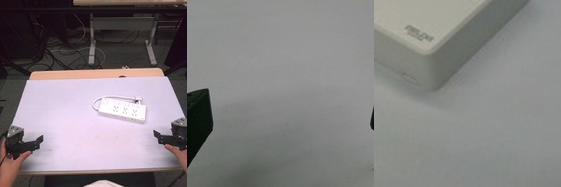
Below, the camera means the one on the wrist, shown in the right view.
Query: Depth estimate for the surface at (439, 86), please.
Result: About 19.1 centimetres.
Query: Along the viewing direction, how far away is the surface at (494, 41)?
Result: About 21.3 centimetres.
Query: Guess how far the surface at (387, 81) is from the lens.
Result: About 19.6 centimetres.
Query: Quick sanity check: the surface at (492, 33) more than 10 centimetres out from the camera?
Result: Yes.
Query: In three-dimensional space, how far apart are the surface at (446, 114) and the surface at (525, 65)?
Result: About 4.9 centimetres.
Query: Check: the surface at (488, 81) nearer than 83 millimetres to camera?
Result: No.
